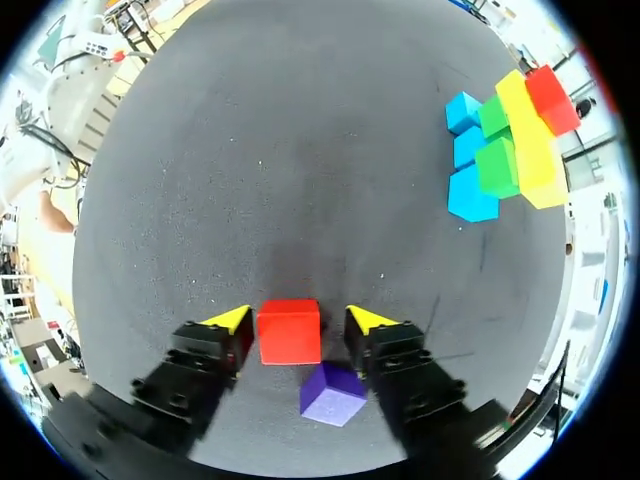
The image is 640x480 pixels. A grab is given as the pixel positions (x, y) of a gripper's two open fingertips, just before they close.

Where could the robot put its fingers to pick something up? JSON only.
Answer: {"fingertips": [[248, 322], [337, 321]]}

